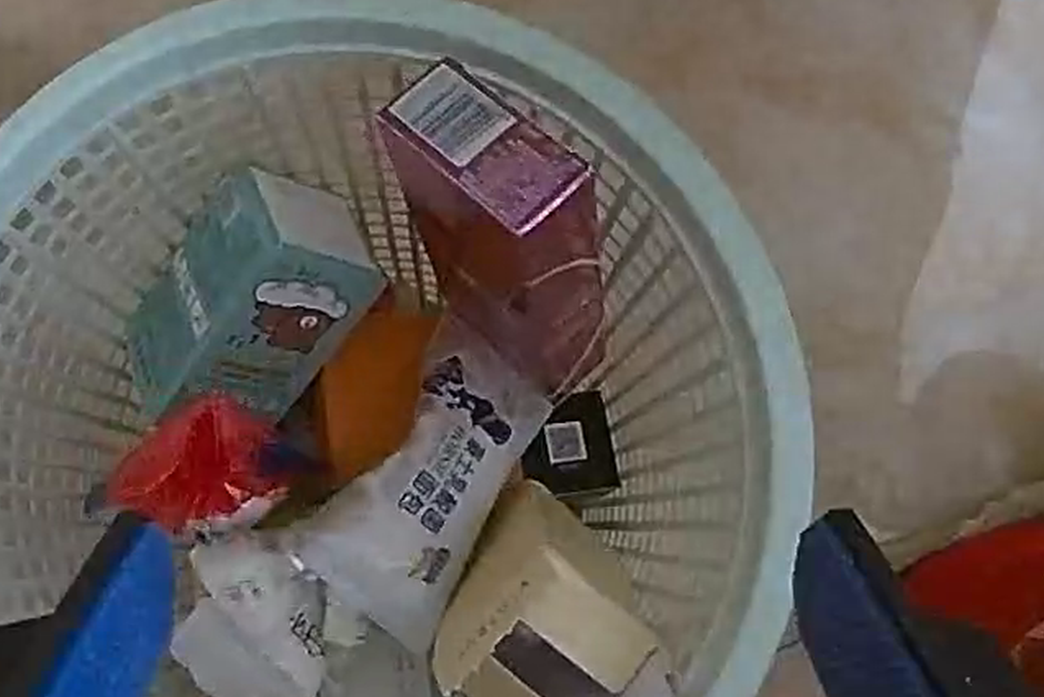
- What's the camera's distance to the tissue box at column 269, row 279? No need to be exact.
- 30 centimeters
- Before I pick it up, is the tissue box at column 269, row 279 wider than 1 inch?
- yes
